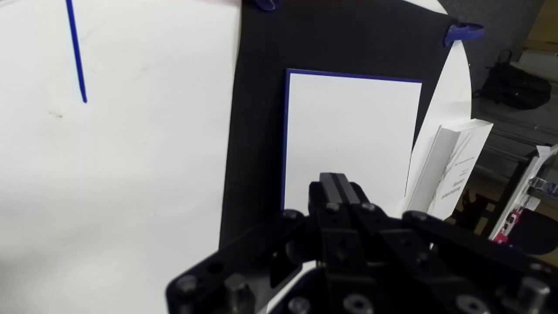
measured depth of the black mat seen at 257,131 (millimetres) = 275
lens-to-spot at pixel 271,259 distance (millimetres) = 106
nearer of the spot at pixel 132,13 and the spot at pixel 456,120 = spot at pixel 132,13
more distant: the spot at pixel 177,46 or the spot at pixel 229,240 = spot at pixel 229,240
camera proximity the spot at pixel 171,36 vs the spot at pixel 557,63 = spot at pixel 171,36
